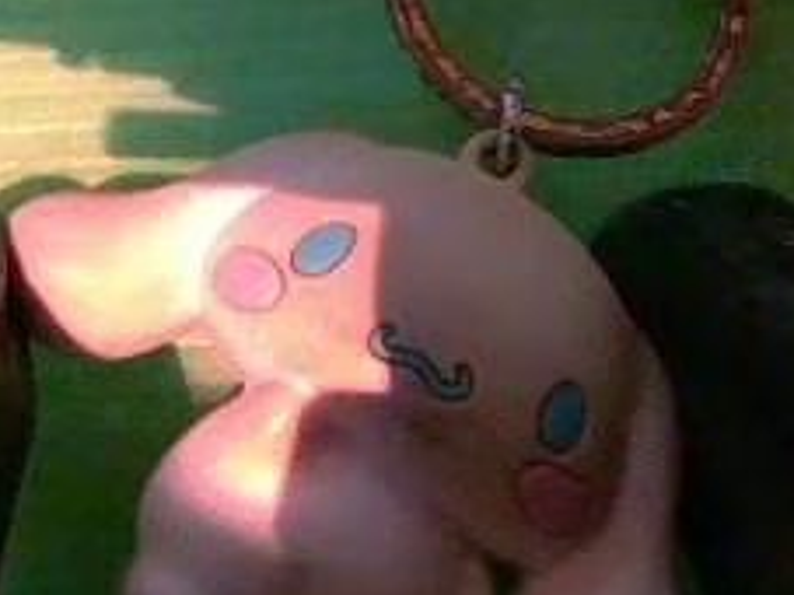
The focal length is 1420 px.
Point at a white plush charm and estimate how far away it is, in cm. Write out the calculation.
Location: (452, 407)
Endpoints: (142, 542), (668, 410)
Apparent size = sqrt((668 - 142)^2 + (542 - 410)^2) = 542 px
Real size: about 3.5 cm
Distance from the camera = focal length * real size / apparent size = 1420 * 3.5 / 542 = 9.2 cm
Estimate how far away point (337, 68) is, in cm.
11.0
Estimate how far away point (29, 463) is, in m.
0.105
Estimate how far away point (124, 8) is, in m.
0.113
